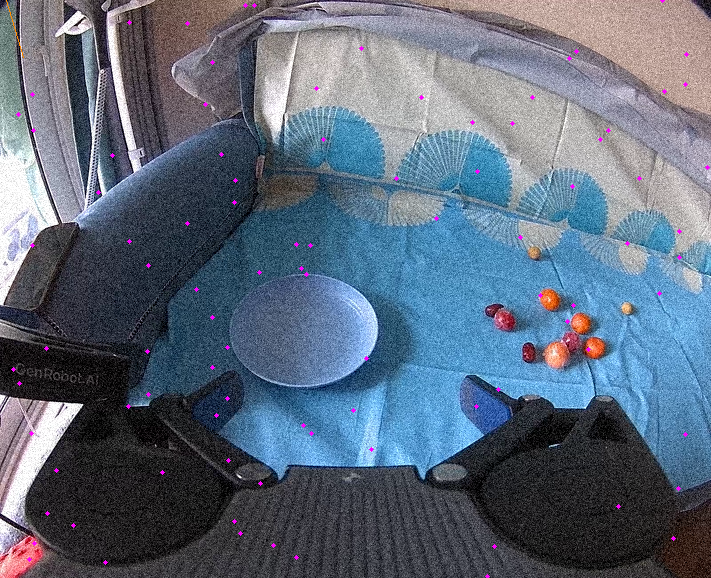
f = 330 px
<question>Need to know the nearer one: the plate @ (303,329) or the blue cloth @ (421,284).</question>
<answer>plate</answer>
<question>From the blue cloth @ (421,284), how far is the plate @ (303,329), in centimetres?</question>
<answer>21.2</answer>
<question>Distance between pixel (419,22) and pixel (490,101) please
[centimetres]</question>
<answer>23.2</answer>
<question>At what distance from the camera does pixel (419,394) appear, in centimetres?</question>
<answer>39.2</answer>
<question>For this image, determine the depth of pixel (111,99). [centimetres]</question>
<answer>58.6</answer>
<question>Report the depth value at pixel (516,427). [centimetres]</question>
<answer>7.2</answer>
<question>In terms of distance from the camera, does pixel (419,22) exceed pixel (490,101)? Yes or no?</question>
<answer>No</answer>
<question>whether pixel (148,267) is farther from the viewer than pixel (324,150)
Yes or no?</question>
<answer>No</answer>
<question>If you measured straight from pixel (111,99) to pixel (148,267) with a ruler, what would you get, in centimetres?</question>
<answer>61.8</answer>
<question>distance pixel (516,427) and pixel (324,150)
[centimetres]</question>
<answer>73.7</answer>
